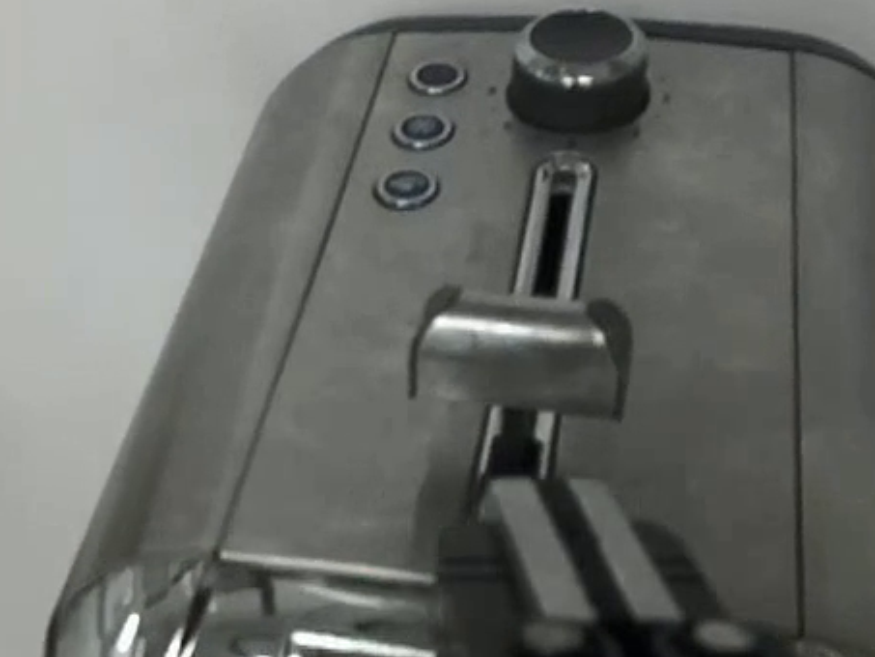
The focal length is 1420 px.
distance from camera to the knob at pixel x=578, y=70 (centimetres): 28
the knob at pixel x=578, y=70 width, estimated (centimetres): 3
